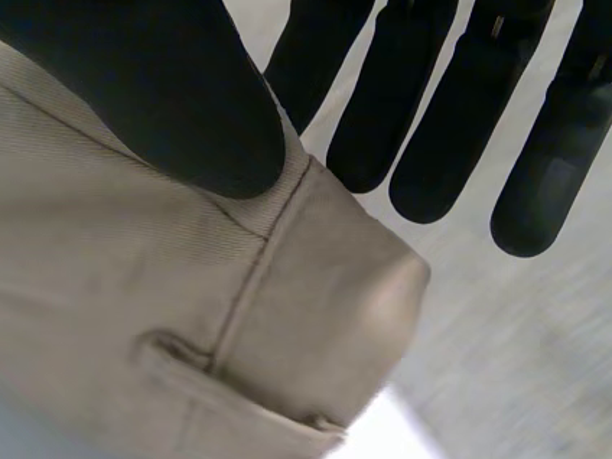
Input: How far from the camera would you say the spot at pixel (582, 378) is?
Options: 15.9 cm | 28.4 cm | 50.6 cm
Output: 50.6 cm
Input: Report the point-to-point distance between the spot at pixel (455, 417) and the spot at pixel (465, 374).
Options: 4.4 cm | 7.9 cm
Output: 4.4 cm
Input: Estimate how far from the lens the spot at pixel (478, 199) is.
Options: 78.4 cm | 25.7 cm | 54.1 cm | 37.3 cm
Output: 54.1 cm
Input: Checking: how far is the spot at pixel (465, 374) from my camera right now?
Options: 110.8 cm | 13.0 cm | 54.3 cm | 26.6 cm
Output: 54.3 cm
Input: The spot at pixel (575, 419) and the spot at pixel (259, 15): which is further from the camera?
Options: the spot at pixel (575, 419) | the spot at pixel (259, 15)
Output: the spot at pixel (259, 15)
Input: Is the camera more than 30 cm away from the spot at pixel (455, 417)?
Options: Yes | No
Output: Yes
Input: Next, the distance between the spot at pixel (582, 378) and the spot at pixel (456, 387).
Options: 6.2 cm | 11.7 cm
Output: 11.7 cm
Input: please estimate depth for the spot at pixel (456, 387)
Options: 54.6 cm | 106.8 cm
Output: 54.6 cm
